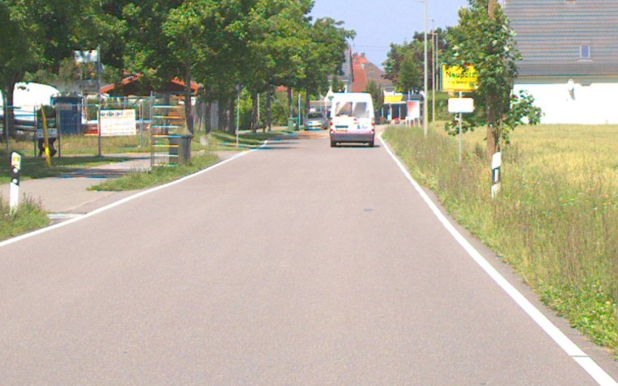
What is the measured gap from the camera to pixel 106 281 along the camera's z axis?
23.3 metres

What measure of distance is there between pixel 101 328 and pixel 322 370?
3.37 metres

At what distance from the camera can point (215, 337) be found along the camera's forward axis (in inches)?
691

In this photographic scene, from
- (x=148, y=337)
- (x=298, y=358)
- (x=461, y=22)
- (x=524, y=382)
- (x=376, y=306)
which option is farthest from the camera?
(x=461, y=22)

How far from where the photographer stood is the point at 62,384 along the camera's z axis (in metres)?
14.4

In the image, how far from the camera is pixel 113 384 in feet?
47.3

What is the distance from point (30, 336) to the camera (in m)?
17.6

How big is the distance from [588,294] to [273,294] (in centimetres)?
302

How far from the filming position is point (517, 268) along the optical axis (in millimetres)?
25615

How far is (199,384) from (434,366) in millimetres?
1805

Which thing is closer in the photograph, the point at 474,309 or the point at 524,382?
the point at 524,382

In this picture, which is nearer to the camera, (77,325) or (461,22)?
(77,325)

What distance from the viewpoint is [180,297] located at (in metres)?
21.5

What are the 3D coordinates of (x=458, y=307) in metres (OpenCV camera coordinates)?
(1.24, 0.94, 20.51)

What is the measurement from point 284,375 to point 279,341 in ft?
7.28

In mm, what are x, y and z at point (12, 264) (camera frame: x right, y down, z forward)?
(-3095, 743, 26013)

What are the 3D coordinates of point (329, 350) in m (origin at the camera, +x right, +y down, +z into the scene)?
(0.14, 1.04, 16.63)

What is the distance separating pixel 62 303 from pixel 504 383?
671 cm

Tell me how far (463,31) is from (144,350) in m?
44.8

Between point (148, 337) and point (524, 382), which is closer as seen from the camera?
point (524, 382)

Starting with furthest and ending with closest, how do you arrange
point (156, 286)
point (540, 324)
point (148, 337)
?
point (156, 286) → point (540, 324) → point (148, 337)

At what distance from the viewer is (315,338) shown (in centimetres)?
1757

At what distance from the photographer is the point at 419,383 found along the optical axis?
1462 centimetres
